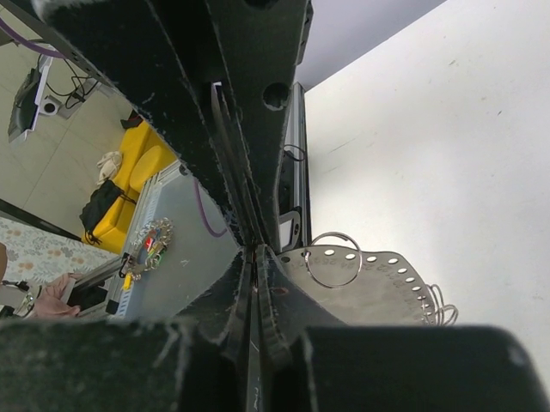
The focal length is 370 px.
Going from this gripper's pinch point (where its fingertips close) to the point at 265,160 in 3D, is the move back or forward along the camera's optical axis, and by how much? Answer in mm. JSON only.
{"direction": "back", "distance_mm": 27}

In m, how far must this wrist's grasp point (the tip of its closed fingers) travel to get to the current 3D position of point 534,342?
0.29

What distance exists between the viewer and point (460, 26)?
57.1 centimetres

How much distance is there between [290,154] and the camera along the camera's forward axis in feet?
2.18

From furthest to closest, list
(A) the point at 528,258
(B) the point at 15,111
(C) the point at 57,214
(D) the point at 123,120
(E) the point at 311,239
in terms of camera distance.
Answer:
1. (D) the point at 123,120
2. (C) the point at 57,214
3. (B) the point at 15,111
4. (E) the point at 311,239
5. (A) the point at 528,258

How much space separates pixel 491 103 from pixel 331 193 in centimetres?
23.2

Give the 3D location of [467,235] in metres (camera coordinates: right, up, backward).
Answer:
(0.201, -0.031, -0.397)

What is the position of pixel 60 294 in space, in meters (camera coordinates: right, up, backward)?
(-0.580, -0.241, -0.968)

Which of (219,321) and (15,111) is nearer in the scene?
(219,321)

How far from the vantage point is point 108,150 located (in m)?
2.95

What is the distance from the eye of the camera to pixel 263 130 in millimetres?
114

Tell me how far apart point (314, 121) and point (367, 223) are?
0.892 ft

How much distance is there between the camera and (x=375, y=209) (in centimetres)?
49.3

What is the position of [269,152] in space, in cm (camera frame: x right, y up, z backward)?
(-0.2, 1.7, -12.0)

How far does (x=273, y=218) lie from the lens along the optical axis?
0.14m

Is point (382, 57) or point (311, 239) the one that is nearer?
point (311, 239)

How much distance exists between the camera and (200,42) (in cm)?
9.4

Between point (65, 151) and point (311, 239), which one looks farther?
point (65, 151)

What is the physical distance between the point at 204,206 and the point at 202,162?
68.8 centimetres

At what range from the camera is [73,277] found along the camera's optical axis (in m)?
1.01

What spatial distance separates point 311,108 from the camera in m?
0.72

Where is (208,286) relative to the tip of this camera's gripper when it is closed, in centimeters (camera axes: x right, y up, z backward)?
(-10.9, -12.2, -49.4)

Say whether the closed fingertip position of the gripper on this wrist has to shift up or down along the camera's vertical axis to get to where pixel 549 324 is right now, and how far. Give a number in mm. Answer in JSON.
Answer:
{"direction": "down", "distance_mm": 79}

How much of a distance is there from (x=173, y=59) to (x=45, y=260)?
2.63m

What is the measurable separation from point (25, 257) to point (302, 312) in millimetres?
2637

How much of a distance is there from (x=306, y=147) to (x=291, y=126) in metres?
0.07

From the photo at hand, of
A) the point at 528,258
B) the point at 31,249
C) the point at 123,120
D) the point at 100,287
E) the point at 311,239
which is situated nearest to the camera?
the point at 528,258
